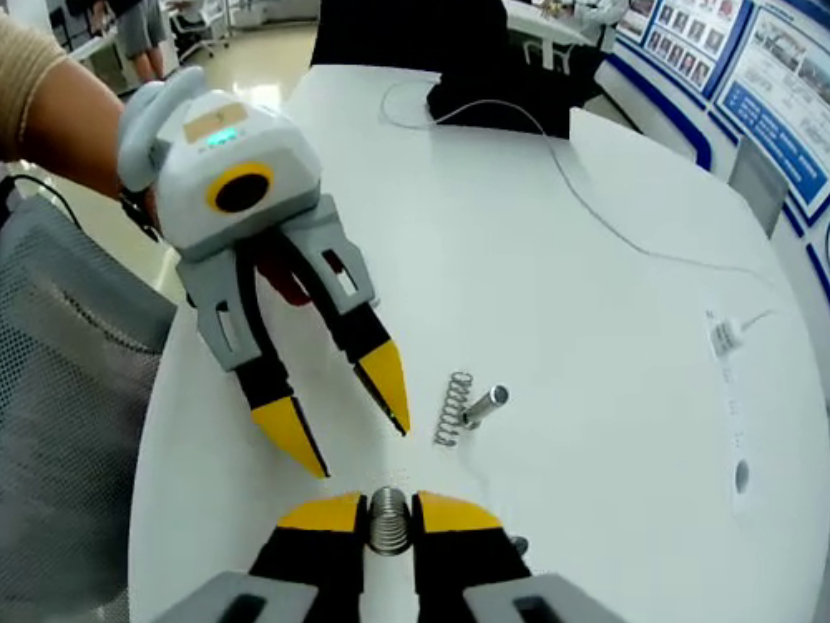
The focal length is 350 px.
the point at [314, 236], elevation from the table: 10.3 cm
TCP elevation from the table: 9.6 cm
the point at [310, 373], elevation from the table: 0.0 cm
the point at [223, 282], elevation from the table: 10.0 cm
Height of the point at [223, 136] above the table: 17.2 cm
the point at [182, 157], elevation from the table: 17.0 cm
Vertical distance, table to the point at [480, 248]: 0.0 cm
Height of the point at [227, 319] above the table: 8.9 cm
